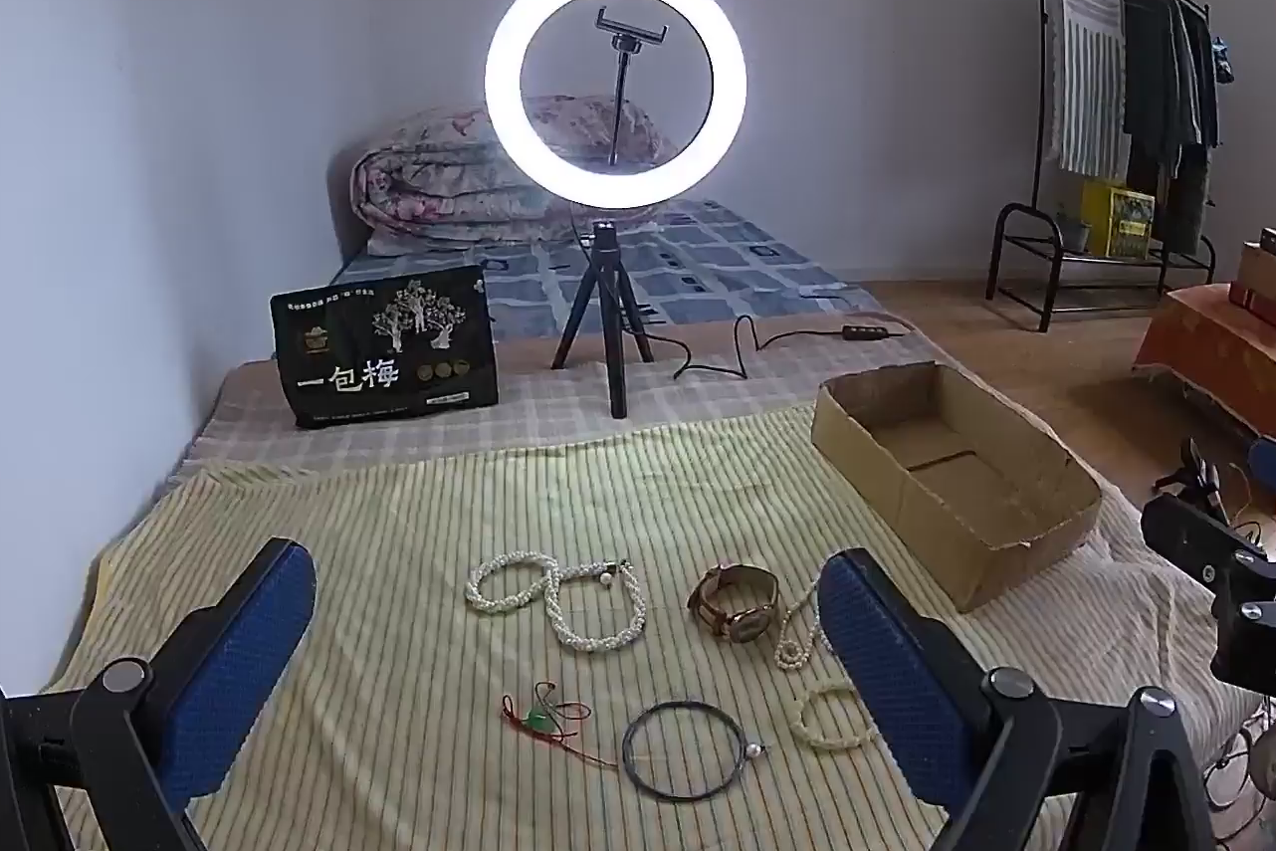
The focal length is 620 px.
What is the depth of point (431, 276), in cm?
62.4
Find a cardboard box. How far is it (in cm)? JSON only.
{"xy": [981, 494], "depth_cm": 44.8}
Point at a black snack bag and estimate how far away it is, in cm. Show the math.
Pixel: (400, 345)
Endpoints: (375, 280), (393, 417)
Span in pixels = √((393 - 375)² + (417 - 280)²) = 138 px
Physical span ≈ 14.6 cm
Depth = focal length · physical span / span in pixels = 620 · 14.6 / 138 = 65.6 cm
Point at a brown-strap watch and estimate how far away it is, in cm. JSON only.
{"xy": [748, 624], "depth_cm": 35.8}
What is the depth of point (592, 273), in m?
0.662
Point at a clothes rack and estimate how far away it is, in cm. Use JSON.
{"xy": [1047, 247], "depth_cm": 157.2}
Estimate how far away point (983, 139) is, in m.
1.789
